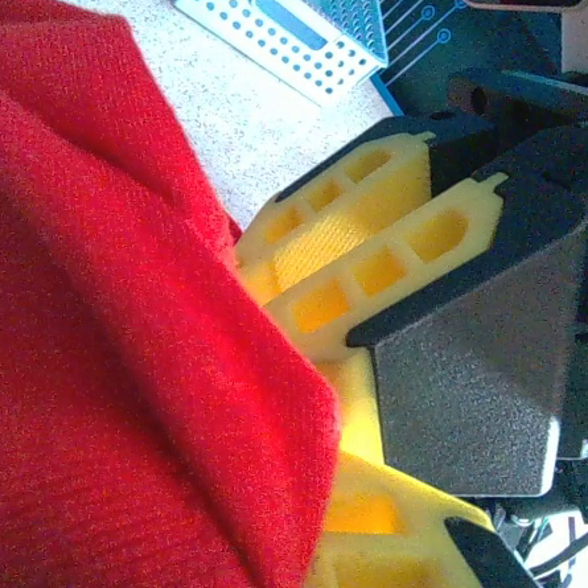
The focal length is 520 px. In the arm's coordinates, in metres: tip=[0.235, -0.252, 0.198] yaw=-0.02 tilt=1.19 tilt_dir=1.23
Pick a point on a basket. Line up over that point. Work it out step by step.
Basket: at (300, 13)
Spot straight below the gripper: (264, 459)
Gap right in the image ≈ 0.113 m
Gap up in the image ≈ 0.417 m
Image right, in the arm's axes = (cos(yaw), sin(yaw)) = (cos(-0.02), sin(-0.02)) = (1.000, -0.020)
Image up, in the arm's axes = (-sin(yaw), cos(yaw)) = (0.020, 1.000)
Move = gap right × image right + gap up × image up = 0.113 × (1.000, -0.020) + 0.417 × (0.020, 1.000) = (0.121, 0.415) m
New position = tip + move = (0.235, -0.252) + (0.121, 0.415) = (0.356, 0.163) m
Distance to move = √(0.121² + 0.415²) = 0.432 m
Lined up to begin with (within 0.02 m)? 0.432 ≥ 0.02, so no
